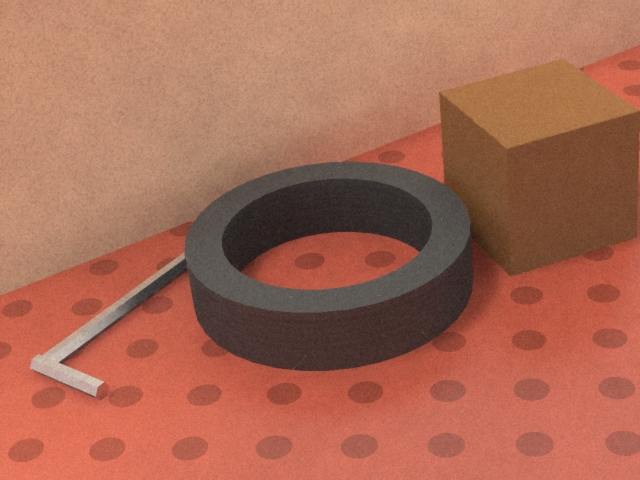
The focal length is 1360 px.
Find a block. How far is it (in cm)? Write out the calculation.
Location: (542, 164)
Edges: (521, 70), (571, 257)
Size in the image = √((571 - 521)² + (257 - 70)²) = 194 px
True size ≈ 7.4 cm
Distance = focal length × true size / size in the image = 1360 × 7.4 / 194 = 51.9 cm
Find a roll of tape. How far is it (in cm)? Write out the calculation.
Location: (332, 314)
Edges: (189, 281), (471, 251)
Size in the image = √((471 - 189)² + (281 - 251)²) = 284 px
True size ≈ 9.9 cm
Distance = focal length × true size / size in the image = 1360 × 9.9 / 284 = 47.4 cm
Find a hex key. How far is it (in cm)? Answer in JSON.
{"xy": [98, 327], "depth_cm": 48.5}
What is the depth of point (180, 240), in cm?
54.0
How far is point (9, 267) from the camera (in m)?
0.515
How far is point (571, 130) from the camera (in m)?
0.474
